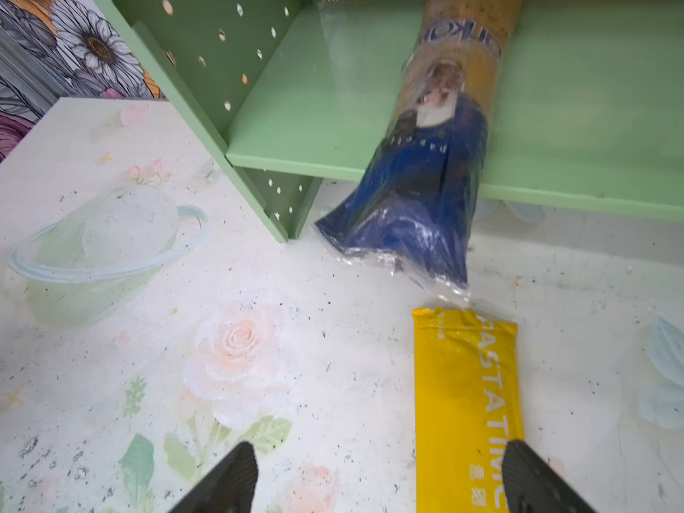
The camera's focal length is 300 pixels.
If a torch held at the camera lights two identical objects, which ends up lit more weakly, the blue-gold windowed spaghetti pack near (x=401, y=223) or the pale blue butterfly? -> the pale blue butterfly
Asked which side of the blue-gold windowed spaghetti pack near (x=401, y=223) the pale blue butterfly is on, which answer would be a lie, left or right? -> left
If someone at the camera is told to take the rightmost of the two, which do they pick, the yellow pack near (x=467, y=394) or the pale blue butterfly? -> the pale blue butterfly
Which direction in the picture, right or left, would the yellow pack near (x=467, y=394) travel if it were pushed directly toward the gripper? -> left
